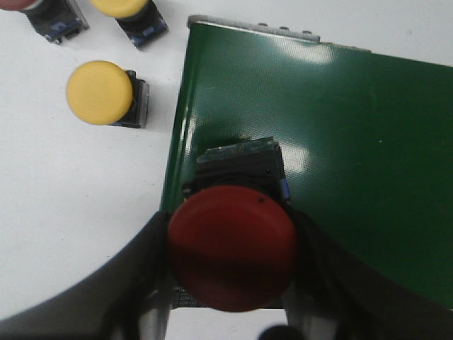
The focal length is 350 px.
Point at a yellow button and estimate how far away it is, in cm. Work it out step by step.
Location: (100, 95)
Edge pixels: (66, 92), (132, 92)
Span in the image = 132 − 66 = 66 px
Real span ≈ 3.8 cm
Distance from the camera = focal length × real span ÷ span in the image = 350 × 3.8 ÷ 66 = 20.2 cm
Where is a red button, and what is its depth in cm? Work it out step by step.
Location: (233, 237)
Edge pixels: (168, 248), (296, 248)
Span in the image = 296 − 168 = 128 px
Real span ≈ 3.9 cm
Distance from the camera = focal length × real span ÷ span in the image = 350 × 3.9 ÷ 128 = 10.7 cm
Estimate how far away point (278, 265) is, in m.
0.10
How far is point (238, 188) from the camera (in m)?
0.10
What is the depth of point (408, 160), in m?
0.21
